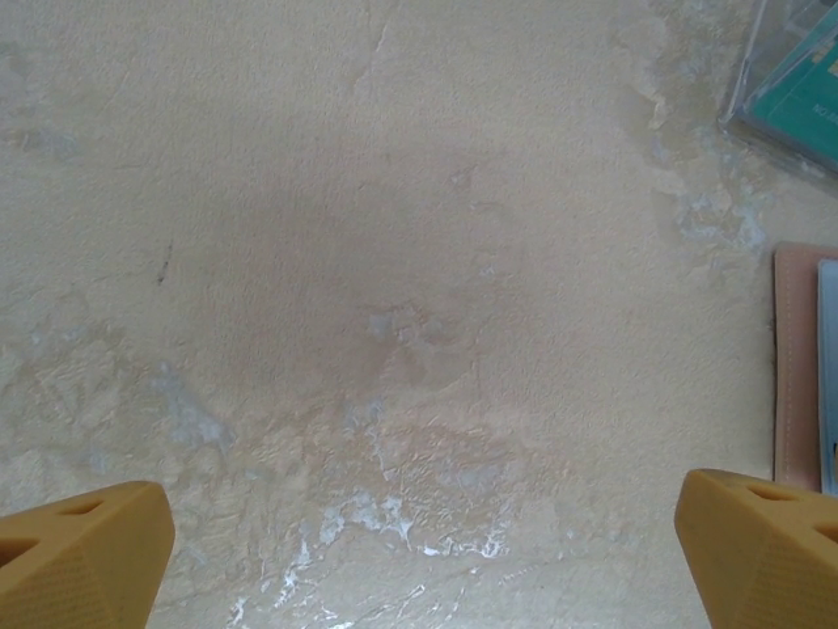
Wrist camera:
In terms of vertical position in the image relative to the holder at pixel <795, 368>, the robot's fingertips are further down.
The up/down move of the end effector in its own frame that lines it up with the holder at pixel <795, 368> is 3.8 cm down.
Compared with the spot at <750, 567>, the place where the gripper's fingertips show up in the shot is higher.
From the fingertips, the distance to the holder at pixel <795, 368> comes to 18.9 cm.
